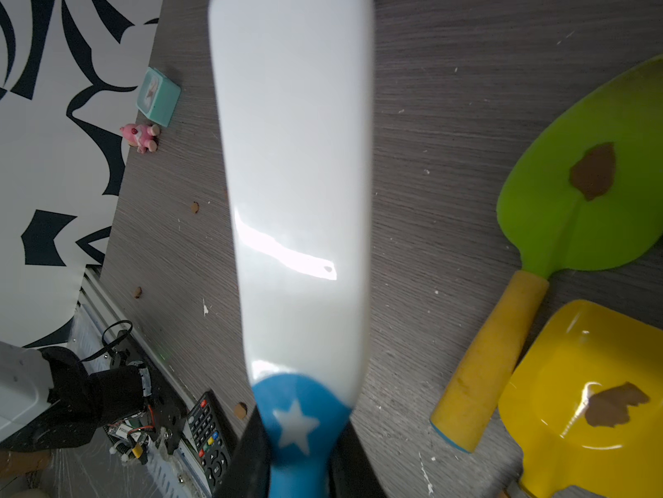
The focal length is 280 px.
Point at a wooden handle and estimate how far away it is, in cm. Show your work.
Position in the image: (468, 401)
Edges: (448, 441), (532, 273)
Span in pixels = sqrt((532 - 448)**2 + (441 - 273)**2) = 188 px
Real span ~ 10.0 cm
Distance = focal length * real span / span in pixels = 280 * 10.0 / 188 = 14.9 cm
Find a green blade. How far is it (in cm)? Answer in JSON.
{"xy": [598, 121], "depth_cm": 14.8}
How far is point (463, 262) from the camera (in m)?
0.189
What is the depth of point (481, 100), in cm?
19.0
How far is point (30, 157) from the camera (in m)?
0.445
